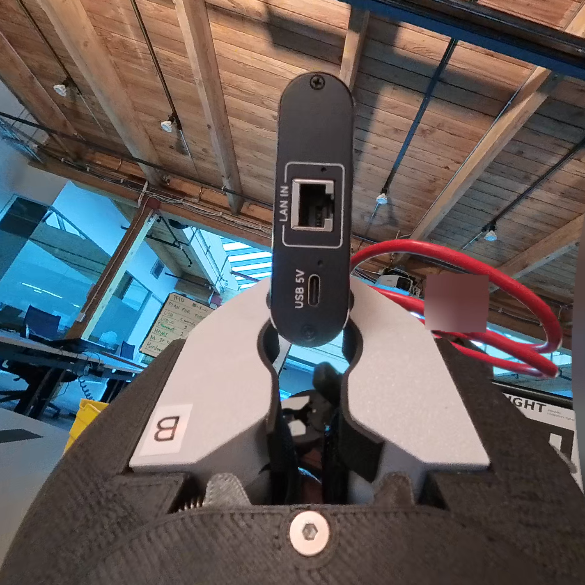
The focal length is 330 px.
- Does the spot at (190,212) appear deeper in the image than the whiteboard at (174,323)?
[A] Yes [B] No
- A
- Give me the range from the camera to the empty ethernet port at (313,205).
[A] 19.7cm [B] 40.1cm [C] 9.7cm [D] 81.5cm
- C
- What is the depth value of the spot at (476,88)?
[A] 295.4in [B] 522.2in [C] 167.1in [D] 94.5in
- D
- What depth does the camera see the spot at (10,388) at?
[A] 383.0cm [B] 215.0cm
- A
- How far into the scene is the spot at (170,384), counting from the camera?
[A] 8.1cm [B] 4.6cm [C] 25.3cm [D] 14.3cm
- A
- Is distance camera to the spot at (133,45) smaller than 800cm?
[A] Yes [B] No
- A
